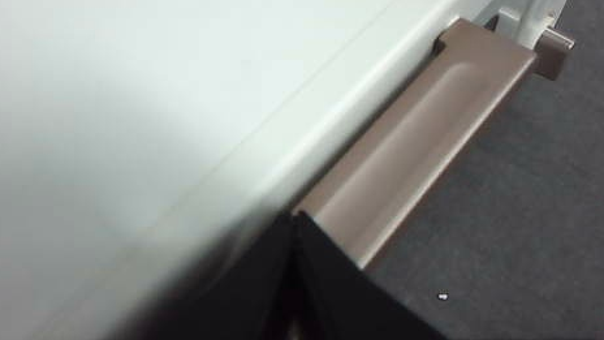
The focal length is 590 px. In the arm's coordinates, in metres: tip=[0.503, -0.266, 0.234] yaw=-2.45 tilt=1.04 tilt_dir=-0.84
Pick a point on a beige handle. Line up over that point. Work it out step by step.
Beige handle: at (370, 190)
Where the gripper would land: (298, 265)
Offset right in the image ≈ 0.017 m
Offset up in the image ≈ 0.026 m
Image right, in the arm's axes = (cos(yaw), sin(yaw)) = (cos(-2.45), sin(-2.45)) = (-0.770, -0.638)
Image up, in the arm's axes = (-sin(yaw), cos(yaw)) = (0.638, -0.770)
Move = offset right × image right + offset up × image up = 0.017 × (-0.770, -0.638) + 0.026 × (0.638, -0.770) = (0.003, -0.031) m
Target = tip + move = (0.503, -0.266) + (0.003, -0.031) = (0.506, -0.297) m
Distance to move = √(0.003² + (-0.031)²) = 0.031 m
Lined up to begin with (within 0.02 m)? 0.031 ≥ 0.02, so no
